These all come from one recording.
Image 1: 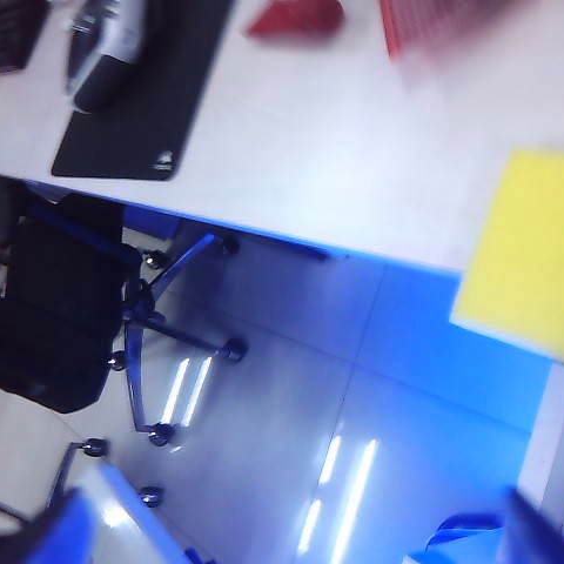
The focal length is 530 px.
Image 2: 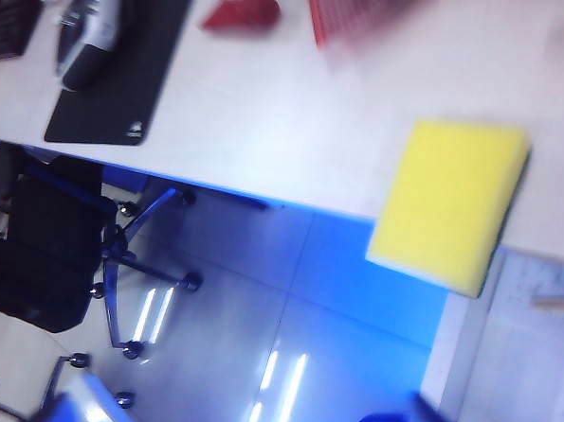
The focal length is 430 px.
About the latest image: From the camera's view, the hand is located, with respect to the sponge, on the left.
